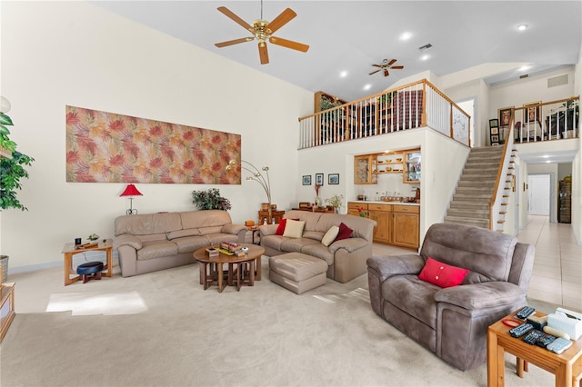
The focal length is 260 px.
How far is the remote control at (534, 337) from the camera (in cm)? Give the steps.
Opposite edges: (538, 330), (527, 343)
Actual span across the view ≈ 10.2 cm
Apparent span = √((538 - 527)² + (343 - 330)²) = 17 px
Depth = focal length · actual span / apparent span = 260 · 10.2 / 17 = 156.0 cm
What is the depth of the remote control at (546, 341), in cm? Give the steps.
Opposite edges: (538, 346), (551, 335)
Actual span across the view ≈ 9.7 cm
Apparent span = √((551 - 538)² + (346 - 335)²) = 17 px
Depth = focal length · actual span / apparent span = 260 · 9.7 / 17 = 148.4 cm
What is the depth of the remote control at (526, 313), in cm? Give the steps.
Opposite edges: (517, 318), (532, 307)
Actual span across the view ≈ 12.7 cm
Apparent span = √((532 - 517)² + (318 - 307)²) = 19 px
Depth = focal length · actual span / apparent span = 260 · 12.7 / 19 = 173.8 cm
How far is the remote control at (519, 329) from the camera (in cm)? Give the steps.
Opposite edges: (511, 335), (532, 324)
Actual span across the view ≈ 14.8 cm
Apparent span = √((532 - 511)² + (335 - 324)²) = 24 px
Depth = focal length · actual span / apparent span = 260 · 14.8 / 24 = 160.3 cm
